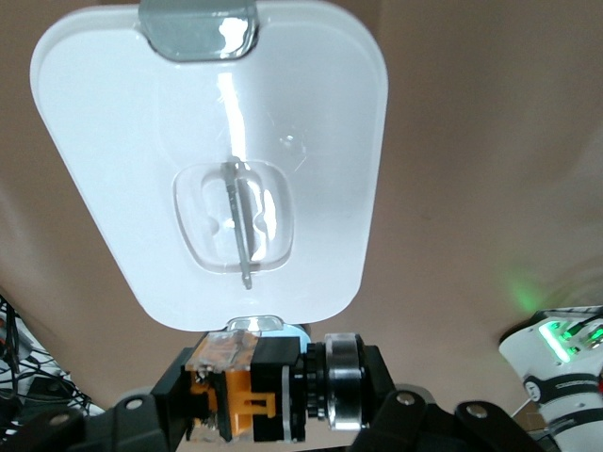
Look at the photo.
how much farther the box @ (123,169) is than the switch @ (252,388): 14.3 centimetres
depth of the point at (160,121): 25.0 centimetres
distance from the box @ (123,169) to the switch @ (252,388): 21.1 centimetres
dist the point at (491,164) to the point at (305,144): 33.9 centimetres
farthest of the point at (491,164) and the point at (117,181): the point at (491,164)
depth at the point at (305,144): 27.2 centimetres
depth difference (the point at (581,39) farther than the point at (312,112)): 13.7 centimetres
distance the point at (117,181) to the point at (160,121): 6.6 centimetres
